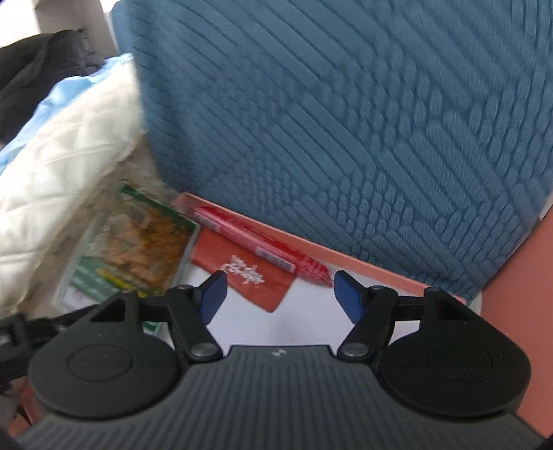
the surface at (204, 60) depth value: 15.1 cm
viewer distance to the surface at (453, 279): 17.7 cm
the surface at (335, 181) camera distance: 17.7 cm
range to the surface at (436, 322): 6.0 cm
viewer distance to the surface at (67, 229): 18.5 cm
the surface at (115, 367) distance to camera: 4.3 cm
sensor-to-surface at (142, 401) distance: 3.6 cm
